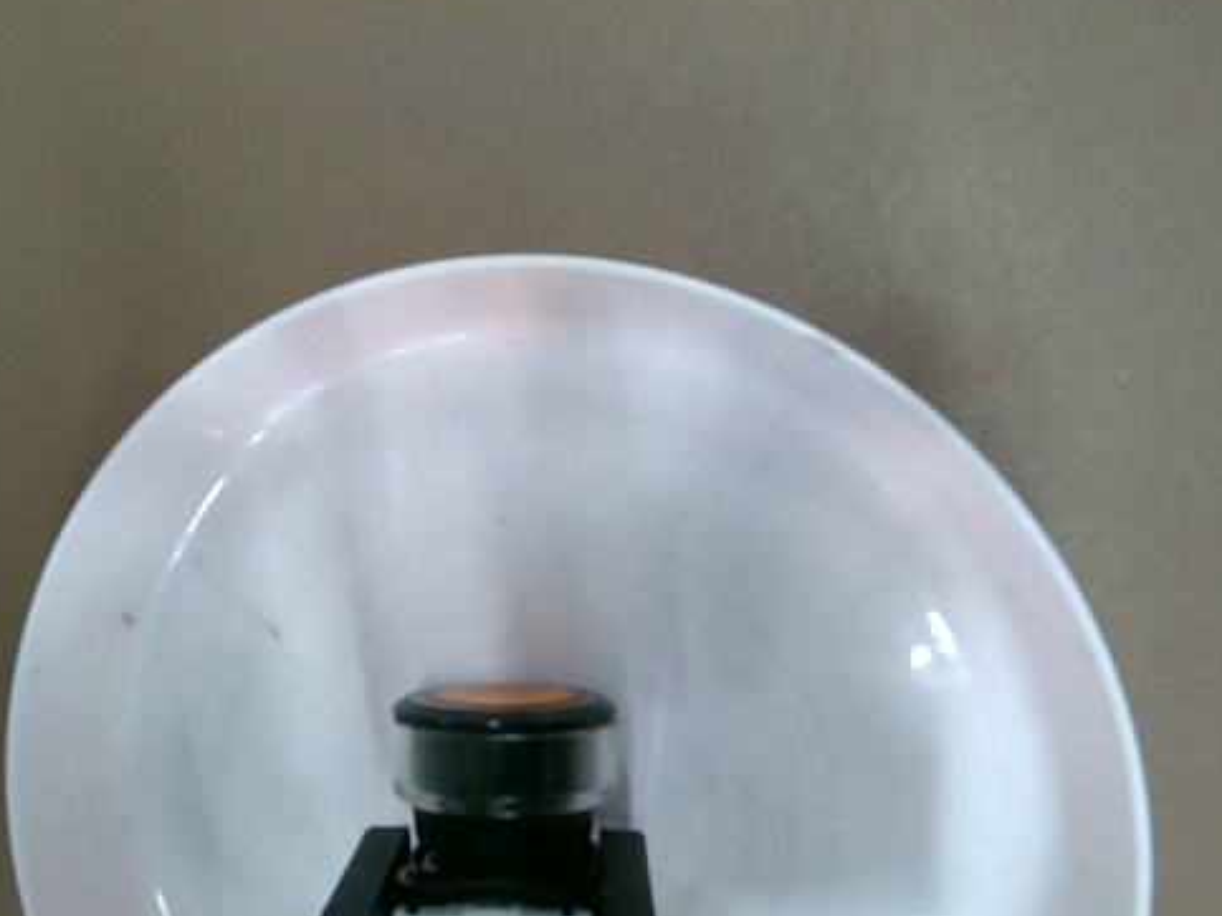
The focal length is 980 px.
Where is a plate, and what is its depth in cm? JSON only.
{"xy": [613, 479], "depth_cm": 15.4}
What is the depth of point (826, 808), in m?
0.15
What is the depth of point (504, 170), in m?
0.16
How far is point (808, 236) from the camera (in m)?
0.15
